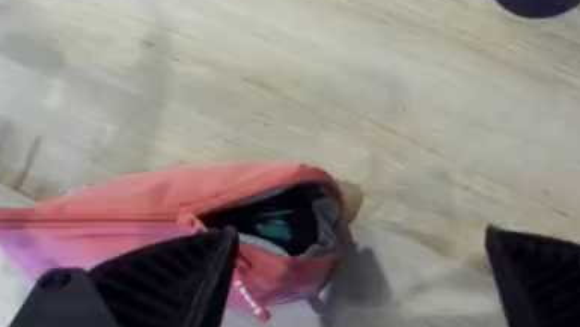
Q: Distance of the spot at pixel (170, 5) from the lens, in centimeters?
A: Roughly 45.1 cm.
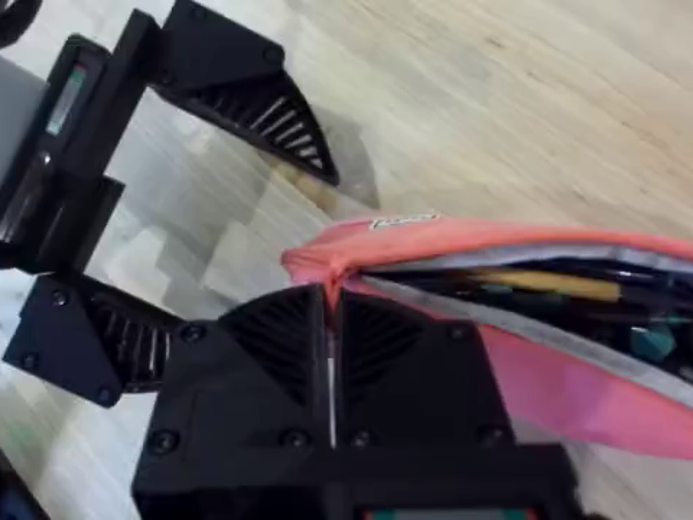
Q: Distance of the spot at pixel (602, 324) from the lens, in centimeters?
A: Roughly 26.6 cm.
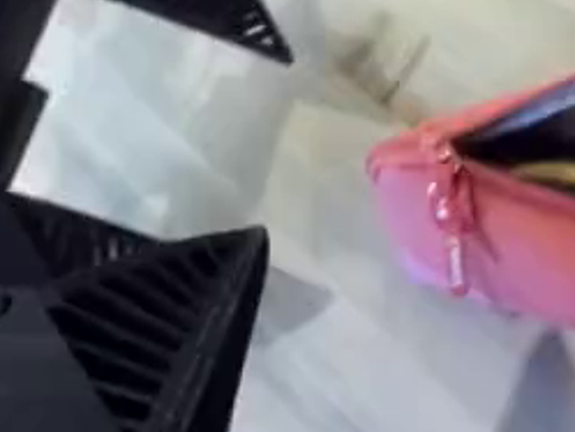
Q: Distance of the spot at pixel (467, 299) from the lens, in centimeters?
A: Roughly 42.5 cm.
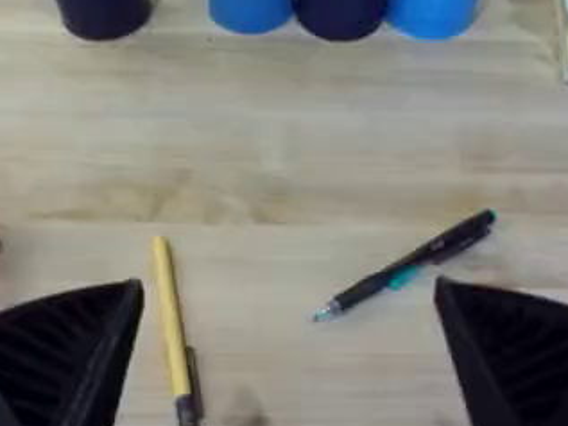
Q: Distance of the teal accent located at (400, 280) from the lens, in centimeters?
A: Roughly 41.8 cm.
